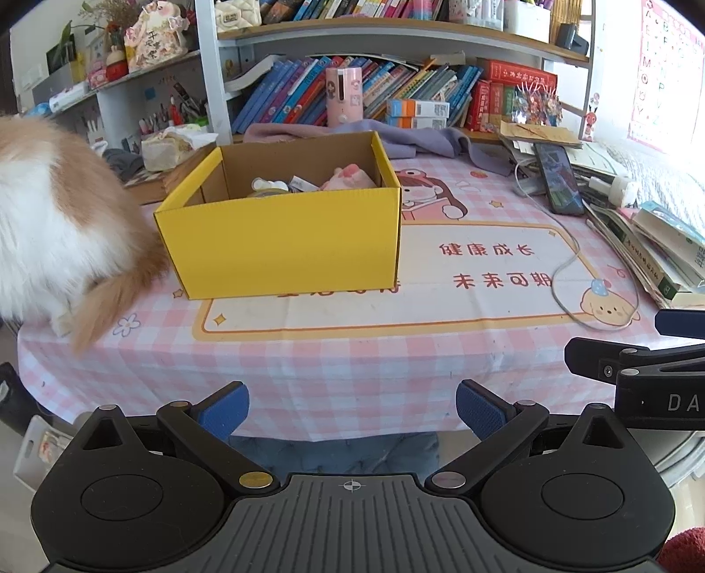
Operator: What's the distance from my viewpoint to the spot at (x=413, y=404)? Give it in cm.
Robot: 33.9 cm from the camera.
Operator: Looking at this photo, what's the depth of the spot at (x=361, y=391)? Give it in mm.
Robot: The spot at (x=361, y=391) sits about 317 mm away.
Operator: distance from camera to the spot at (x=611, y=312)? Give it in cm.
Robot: Roughly 31.5 cm from the viewpoint.
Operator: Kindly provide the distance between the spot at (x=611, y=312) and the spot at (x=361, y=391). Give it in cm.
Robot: It's about 31.9 cm.
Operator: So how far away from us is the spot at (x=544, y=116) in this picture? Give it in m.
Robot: It's roughly 0.643 m from the lens.
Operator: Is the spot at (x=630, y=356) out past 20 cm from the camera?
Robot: no
